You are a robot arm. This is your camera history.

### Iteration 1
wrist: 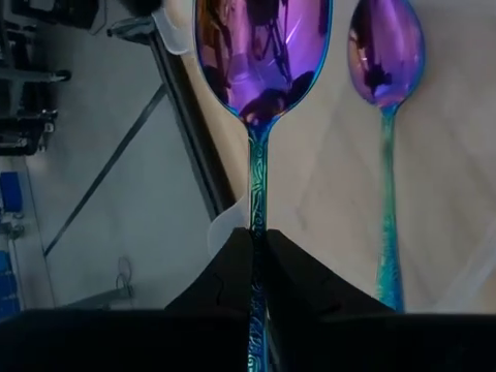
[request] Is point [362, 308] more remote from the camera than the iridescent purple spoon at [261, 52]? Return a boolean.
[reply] false
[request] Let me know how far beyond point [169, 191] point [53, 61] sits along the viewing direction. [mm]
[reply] 1291
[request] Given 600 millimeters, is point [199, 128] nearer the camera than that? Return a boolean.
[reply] true
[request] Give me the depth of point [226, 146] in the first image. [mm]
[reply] 327
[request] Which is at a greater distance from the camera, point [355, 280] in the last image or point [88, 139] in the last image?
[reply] point [88, 139] in the last image

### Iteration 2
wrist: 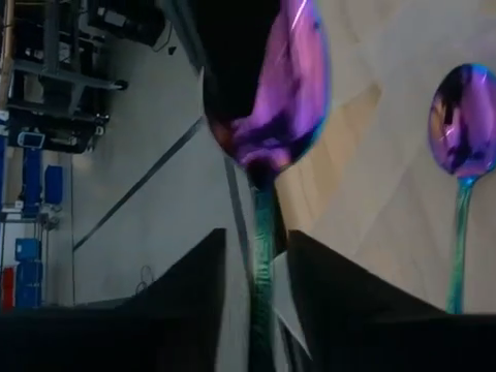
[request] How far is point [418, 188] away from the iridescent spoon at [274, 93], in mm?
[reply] 174
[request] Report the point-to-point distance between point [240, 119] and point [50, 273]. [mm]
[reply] 5051
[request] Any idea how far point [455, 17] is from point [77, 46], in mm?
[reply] 3746
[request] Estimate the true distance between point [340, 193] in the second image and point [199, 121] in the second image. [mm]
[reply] 1935

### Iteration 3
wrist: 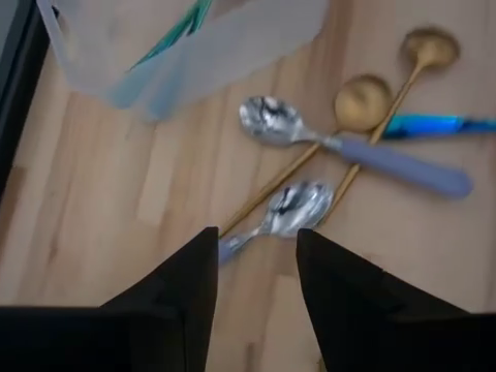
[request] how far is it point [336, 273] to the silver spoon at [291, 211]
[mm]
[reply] 166
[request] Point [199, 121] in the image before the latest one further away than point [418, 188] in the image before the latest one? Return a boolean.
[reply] true
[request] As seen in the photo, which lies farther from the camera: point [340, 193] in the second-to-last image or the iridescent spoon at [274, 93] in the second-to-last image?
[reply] point [340, 193] in the second-to-last image
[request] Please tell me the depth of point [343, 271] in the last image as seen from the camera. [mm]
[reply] 76
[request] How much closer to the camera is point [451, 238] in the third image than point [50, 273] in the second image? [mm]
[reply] 4031
